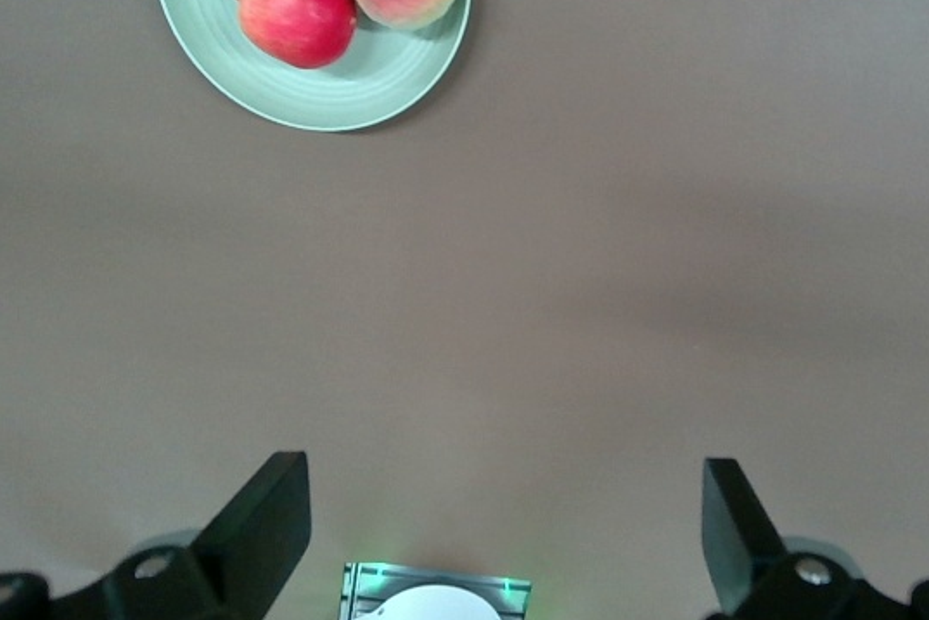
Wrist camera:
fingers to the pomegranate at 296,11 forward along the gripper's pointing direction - 11.7 in
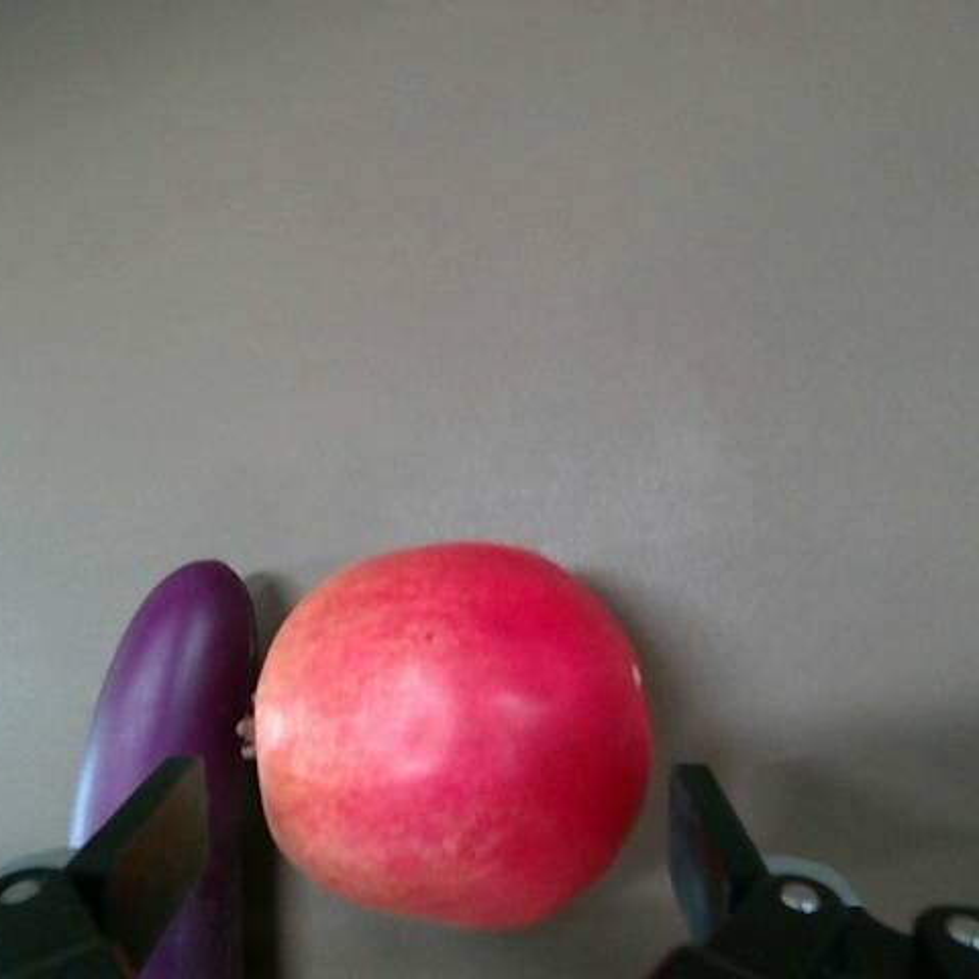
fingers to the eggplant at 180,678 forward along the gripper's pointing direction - 1.1 in
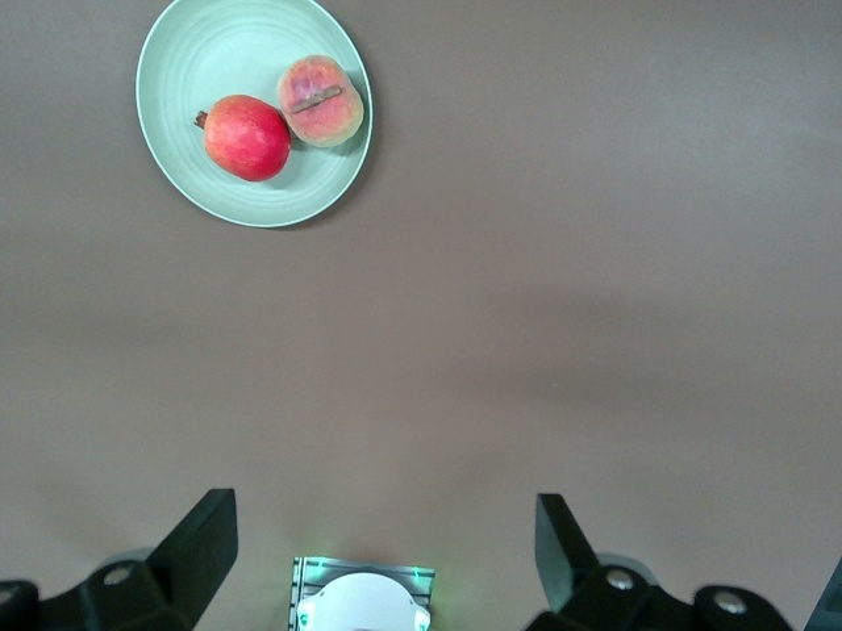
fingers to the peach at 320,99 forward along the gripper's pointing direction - 12.4 in
